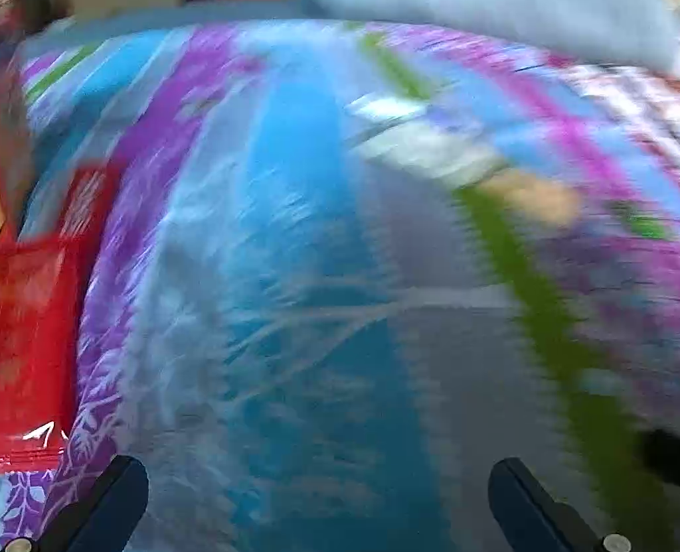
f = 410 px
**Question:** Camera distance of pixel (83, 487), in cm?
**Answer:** Maybe 10.3 centimeters.

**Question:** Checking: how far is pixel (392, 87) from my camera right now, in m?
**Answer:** 0.424 meters or so.

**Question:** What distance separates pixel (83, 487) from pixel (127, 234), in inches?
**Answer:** Roughly 5.1 inches.

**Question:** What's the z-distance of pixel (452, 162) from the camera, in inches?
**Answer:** Roughly 11.5 inches.

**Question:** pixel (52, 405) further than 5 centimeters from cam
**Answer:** Yes.

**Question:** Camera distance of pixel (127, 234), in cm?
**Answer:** Estimated at 19.0 centimeters.

